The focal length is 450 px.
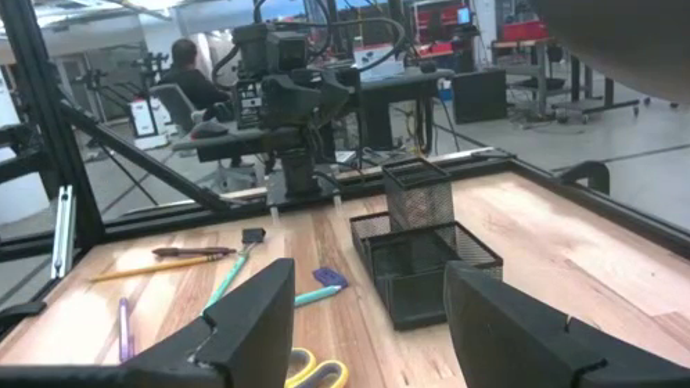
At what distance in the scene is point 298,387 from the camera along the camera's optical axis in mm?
338

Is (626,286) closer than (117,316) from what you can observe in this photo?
Yes

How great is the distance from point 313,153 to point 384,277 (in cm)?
31.7

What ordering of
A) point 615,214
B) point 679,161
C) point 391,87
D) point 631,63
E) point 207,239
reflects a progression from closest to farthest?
point 631,63 < point 615,214 < point 207,239 < point 391,87 < point 679,161

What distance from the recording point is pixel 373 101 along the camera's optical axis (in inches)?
47.96

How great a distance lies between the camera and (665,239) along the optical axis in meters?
0.478

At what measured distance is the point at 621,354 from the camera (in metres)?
0.064

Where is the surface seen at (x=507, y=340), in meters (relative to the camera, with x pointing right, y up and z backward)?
(0.028, -0.025, -0.077)

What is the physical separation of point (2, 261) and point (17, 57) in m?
0.336

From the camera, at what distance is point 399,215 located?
0.544m

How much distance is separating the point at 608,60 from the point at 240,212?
65.1cm

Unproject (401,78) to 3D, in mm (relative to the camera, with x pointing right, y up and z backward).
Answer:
(151, 315, -1236)

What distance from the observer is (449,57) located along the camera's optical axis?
4468 mm

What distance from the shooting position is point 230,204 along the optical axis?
76.0cm

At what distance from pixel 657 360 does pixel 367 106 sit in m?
1.189

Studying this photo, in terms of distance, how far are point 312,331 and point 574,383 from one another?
38.3 cm

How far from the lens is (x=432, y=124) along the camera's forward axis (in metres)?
1.547

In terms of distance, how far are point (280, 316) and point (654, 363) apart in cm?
5.9

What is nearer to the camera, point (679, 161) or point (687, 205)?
point (687, 205)

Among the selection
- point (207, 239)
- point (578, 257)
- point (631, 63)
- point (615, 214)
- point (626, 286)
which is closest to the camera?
point (631, 63)

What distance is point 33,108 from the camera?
65.4 centimetres

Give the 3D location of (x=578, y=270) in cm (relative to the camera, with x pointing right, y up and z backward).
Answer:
(23.5, -7.8, -46.1)

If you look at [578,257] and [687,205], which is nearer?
[578,257]
